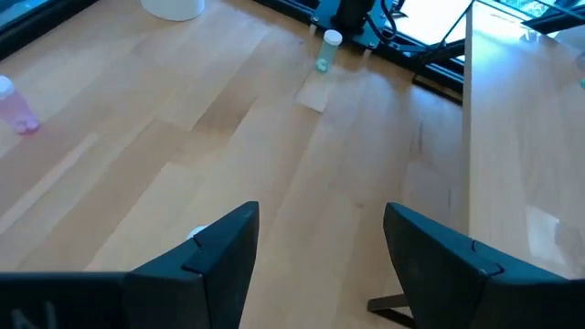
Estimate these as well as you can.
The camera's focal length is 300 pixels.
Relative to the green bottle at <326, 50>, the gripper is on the left.
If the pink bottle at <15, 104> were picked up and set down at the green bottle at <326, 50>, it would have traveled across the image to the right.
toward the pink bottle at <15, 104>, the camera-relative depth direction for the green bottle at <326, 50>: closer
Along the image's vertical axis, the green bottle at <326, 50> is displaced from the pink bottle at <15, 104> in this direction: up.
